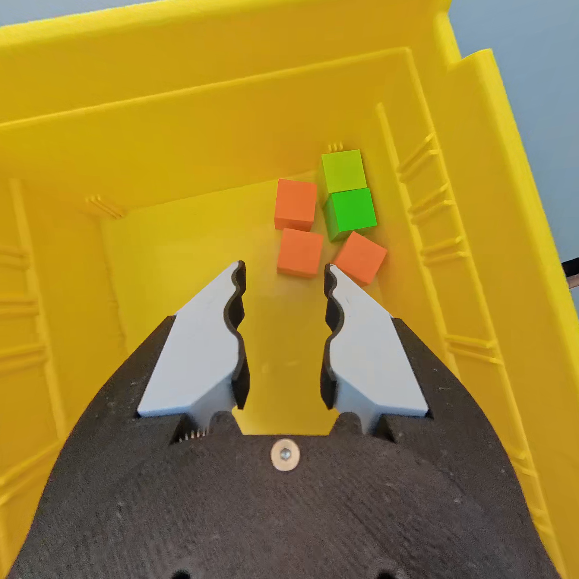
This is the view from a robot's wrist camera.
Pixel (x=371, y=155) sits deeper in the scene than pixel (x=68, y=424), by 3.1 centimeters.
